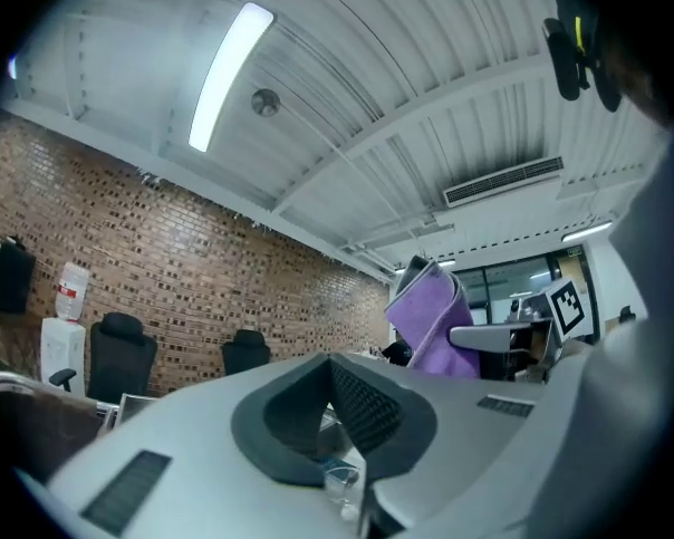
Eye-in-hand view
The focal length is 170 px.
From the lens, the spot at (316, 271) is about 308cm away.
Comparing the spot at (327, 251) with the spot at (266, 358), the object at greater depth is the spot at (327, 251).
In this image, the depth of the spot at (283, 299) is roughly 250cm.
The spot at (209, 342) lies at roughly 162cm from the camera.
